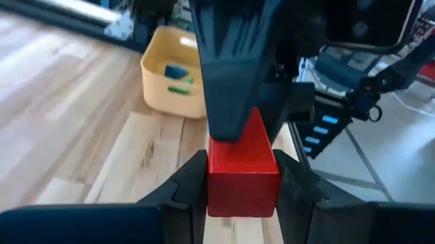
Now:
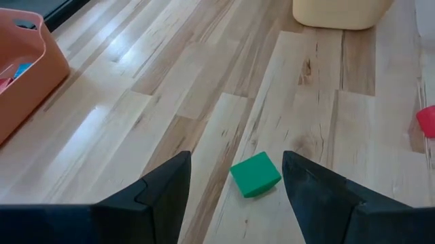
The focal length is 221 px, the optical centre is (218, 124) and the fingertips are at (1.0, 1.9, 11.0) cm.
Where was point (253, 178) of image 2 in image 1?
out of view
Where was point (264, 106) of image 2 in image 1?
[101, 192]
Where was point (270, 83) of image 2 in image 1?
[113, 166]
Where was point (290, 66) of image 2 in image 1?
[135, 149]
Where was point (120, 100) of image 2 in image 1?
out of view
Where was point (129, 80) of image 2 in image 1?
out of view
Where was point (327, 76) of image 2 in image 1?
[167, 158]
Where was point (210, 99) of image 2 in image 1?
[35, 187]
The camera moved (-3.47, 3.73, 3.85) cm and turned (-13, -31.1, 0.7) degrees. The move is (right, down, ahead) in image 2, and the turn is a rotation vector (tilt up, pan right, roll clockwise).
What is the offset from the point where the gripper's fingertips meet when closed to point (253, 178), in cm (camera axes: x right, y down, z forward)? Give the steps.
In image 1: out of view, so can't triangulate
Depth by eye ≈ 19.8 cm
Right of the camera = (x - centre x) × depth / focal length = (253 - 218) × 19.8 / 221 = 3.1 cm
Down from the camera = (y - centre y) × depth / focal length = (178 - 124) × 19.8 / 221 = 4.8 cm
From the fingertips = (right, down, depth) - fingertips = (3.1, 4.8, 19.8) - (1.0, 1.9, 11.0) = (2.1, 2.9, 8.8) cm
Is that point where the fingertips would close? no
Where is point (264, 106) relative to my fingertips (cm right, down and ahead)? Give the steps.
In image 1: (101, 192)
Lens distortion: small
Corrected for the turn = (101, 192) rotated by (13, 31.1, -0.7) degrees = (233, 135)
Disparity in x = 233 - 264 = -31 px
Pixels from centre = 233 - 218 = 15 px
Depth = (focal length × move right - pixels from centre × move ahead) / disparity = (221 × (-3.47) - 15 × 3.85) / (-31) = (-766.87 - 57.75) / (-31) = -824.62 / (-31) = 26.6 cm
Right of the camera ≈ 5.4 cm
Down from the camera ≈ -2.1 cm
From the fingertips = (right, down, depth) - fingertips = (5.4, -2.1, 26.6) - (1.0, 1.9, 11.0) = (4.4, -4.0, 15.6) cm
Is that point where the fingertips would close? no
